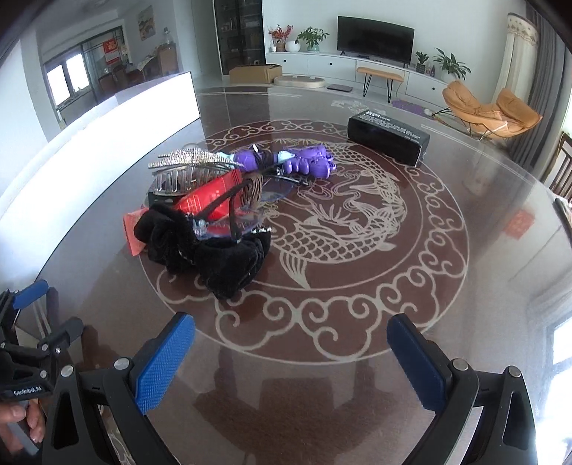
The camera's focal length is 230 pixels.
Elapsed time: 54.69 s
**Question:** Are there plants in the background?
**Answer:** Yes, there are several plants in the background.

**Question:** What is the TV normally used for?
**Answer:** Watching shows and films

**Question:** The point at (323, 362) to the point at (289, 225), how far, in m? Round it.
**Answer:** 0.11 m.

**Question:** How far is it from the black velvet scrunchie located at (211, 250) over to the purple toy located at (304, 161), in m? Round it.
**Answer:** 0.13 m.

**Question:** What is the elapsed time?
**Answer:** The elapsed time is 54.69 s.

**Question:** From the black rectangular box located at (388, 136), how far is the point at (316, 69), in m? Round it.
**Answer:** 2.74 m.

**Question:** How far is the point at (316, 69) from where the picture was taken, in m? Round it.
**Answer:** 2.24 m.

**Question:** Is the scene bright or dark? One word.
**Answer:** Bright

